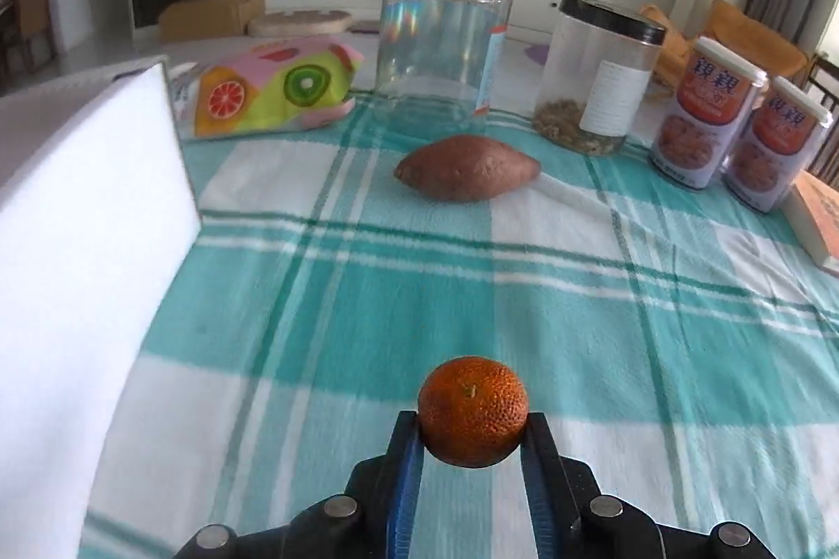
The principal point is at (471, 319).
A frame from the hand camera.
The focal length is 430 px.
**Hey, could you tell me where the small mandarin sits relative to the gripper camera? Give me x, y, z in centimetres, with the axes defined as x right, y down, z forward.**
(0.1, 2.6, 10.1)

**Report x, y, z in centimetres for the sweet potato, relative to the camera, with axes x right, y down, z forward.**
(-0.1, -7.6, 21.5)

